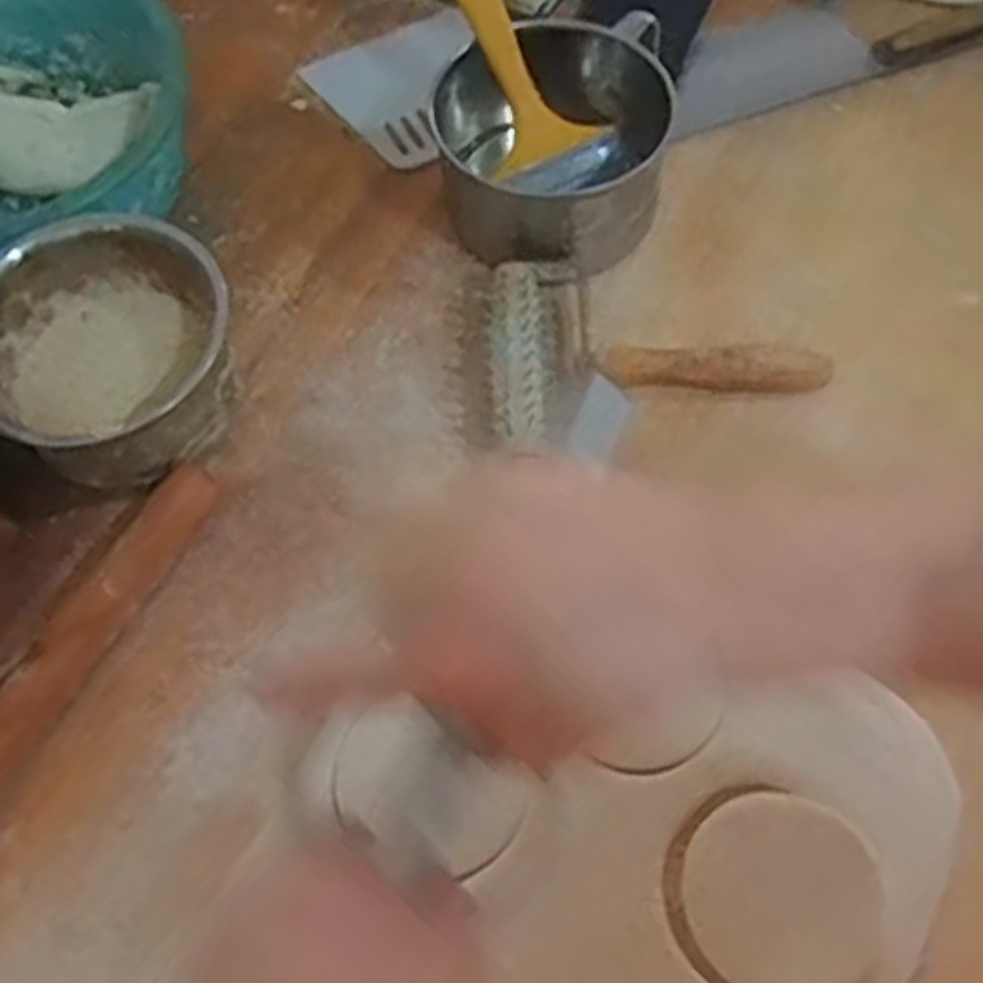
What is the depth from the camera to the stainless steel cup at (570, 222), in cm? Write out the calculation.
Opposite edges: (581, 20), (581, 274)
True size parallel to the image plane ≈ 15.5 cm
Apparent size = 274 - 20 = 254 px
Focal length ≈ 1080 px
Depth = focal length × true size / apparent size = 1080 × 15.5 / 254 = 65.9 cm
